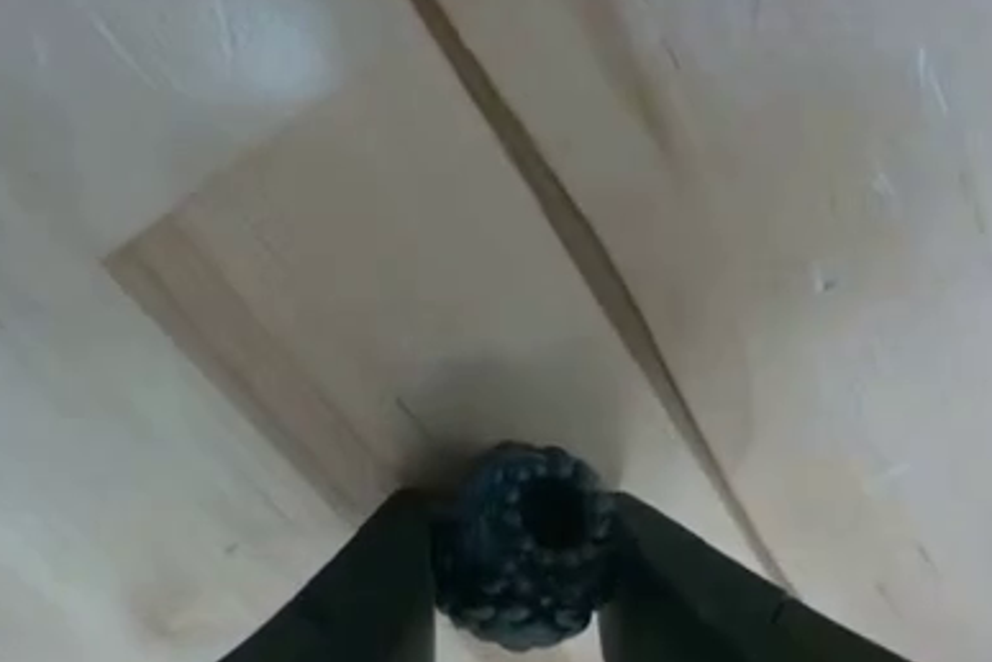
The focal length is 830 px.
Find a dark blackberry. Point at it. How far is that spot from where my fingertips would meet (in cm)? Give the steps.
Where the fingertips would meet: pixel (539, 532), depth: about 10.9 cm
Dark blackberry: pixel (524, 545), depth: about 9.6 cm
Forward = object depth - fingertip depth = 9.6 - 10.9 = -1.3 cm
Right of the fingertips: about -0.3 cm
Down from the fingertips: about -0.1 cm
Total distance = sqrt(forward^2 + right^2 + down^2) = sqrt((-1.3)^2 + (-0.3)^2 + (-0.1)^2) = 1.3 cm
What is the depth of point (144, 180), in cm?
9.2
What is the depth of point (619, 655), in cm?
9.3
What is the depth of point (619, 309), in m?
0.100
